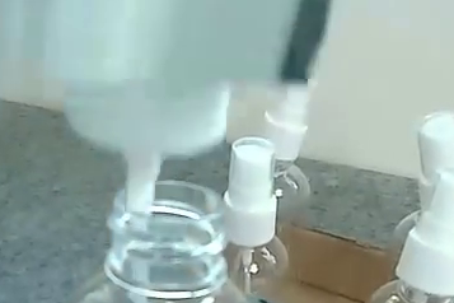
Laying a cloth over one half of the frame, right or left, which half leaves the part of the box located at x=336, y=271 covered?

Right

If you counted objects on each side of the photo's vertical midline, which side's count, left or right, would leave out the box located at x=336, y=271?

Left

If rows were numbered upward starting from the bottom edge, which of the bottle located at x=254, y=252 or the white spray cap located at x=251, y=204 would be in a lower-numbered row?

The bottle

